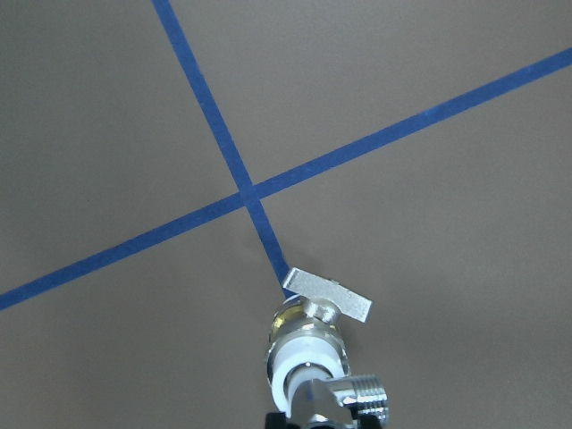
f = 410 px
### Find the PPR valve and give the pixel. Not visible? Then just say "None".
(308, 344)

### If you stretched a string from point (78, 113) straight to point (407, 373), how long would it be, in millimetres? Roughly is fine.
273 mm

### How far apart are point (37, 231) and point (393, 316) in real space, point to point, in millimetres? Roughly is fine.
240 mm

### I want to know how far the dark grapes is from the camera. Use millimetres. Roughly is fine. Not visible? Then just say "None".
None

